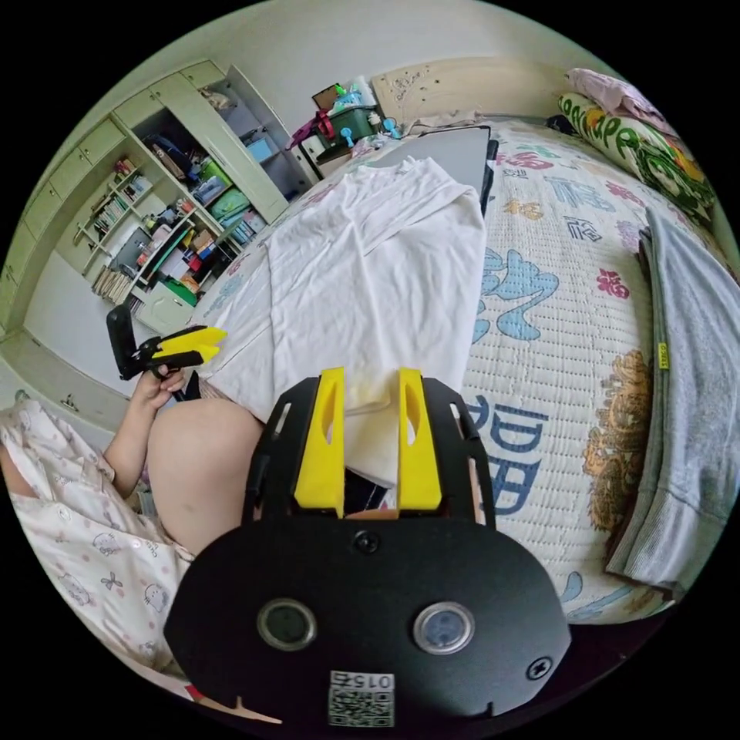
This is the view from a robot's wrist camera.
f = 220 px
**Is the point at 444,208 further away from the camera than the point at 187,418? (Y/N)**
Y.

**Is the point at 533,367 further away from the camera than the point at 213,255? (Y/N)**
N.

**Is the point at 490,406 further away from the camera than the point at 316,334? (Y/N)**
N.

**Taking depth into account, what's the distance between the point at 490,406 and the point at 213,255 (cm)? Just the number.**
363.2

